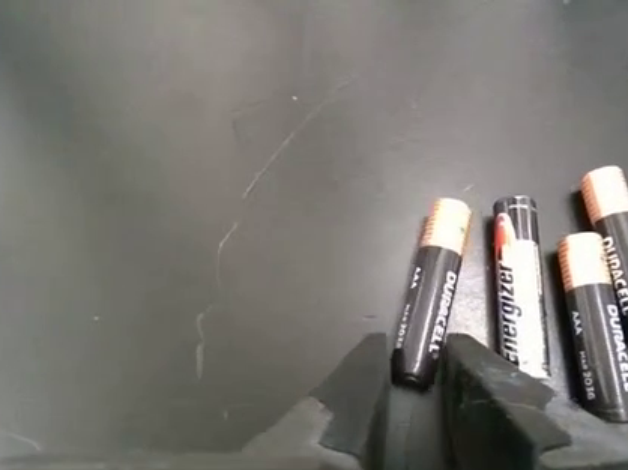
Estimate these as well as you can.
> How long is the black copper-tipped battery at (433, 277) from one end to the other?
4.3 centimetres, roughly.
